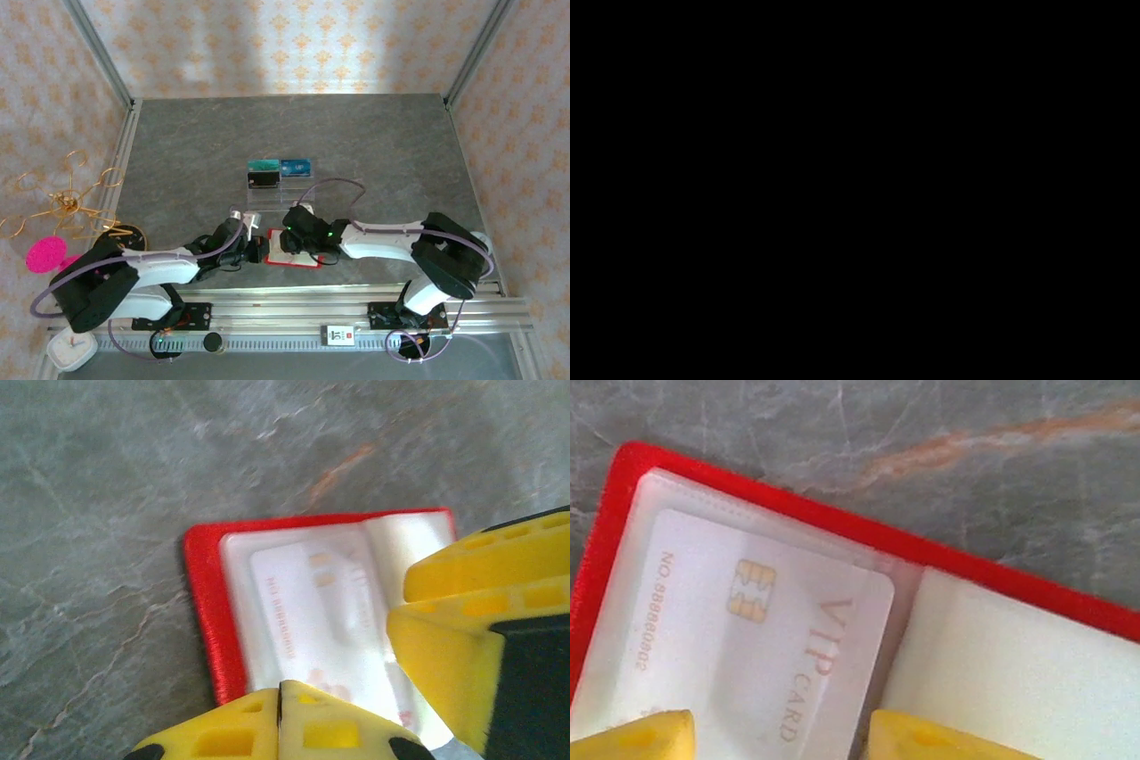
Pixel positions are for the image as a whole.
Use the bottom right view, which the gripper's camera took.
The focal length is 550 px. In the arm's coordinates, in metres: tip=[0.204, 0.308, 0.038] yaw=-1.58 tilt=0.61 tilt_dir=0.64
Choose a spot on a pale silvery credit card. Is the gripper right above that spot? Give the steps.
Pale silvery credit card: at (748, 648)
Spot straight below the gripper: (807, 717)
Offset right in the picture ≈ -0.012 m
Offset up in the picture ≈ 0.012 m
Picture right, in the arm's axes = (cos(yaw), sin(yaw)) = (cos(-1.58), sin(-1.58)) = (-0.009, -1.000)
Picture up, in the arm's axes = (-sin(yaw), cos(yaw)) = (1.000, -0.009)
Move = offset right · picture right + offset up · picture up = -0.012 · (-0.009, -1.000) + 0.012 · (1.000, -0.009) = (0.012, 0.012) m
New position = tip + move = (0.204, 0.308) + (0.012, 0.012) = (0.216, 0.320) m
Length of the move = √(0.012² + 0.012²) = 0.017 m
Lined up (within 0.02 m)? 0.017 < 0.02, so yes
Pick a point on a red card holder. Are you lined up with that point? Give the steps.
Red card holder: at (594, 578)
Spot straight below the gripper: (807, 717)
Offset right in the picture ≈ -0.057 m
Offset up in the picture ≈ 0.024 m
Picture right, in the arm's axes = (cos(yaw), sin(yaw)) = (cos(-1.58), sin(-1.58)) = (-0.009, -1.000)
Picture up, in the arm's axes = (-sin(yaw), cos(yaw)) = (1.000, -0.009)
Move = offset right · picture right + offset up · picture up = -0.057 · (-0.009, -1.000) + 0.024 · (1.000, -0.009) = (0.025, 0.057) m
New position = tip + move = (0.204, 0.308) + (0.025, 0.057) = (0.229, 0.365) m
Length of the move = √(0.025² + 0.057²) = 0.062 m
Lined up (within 0.02 m)? 0.062 ≥ 0.02, so no
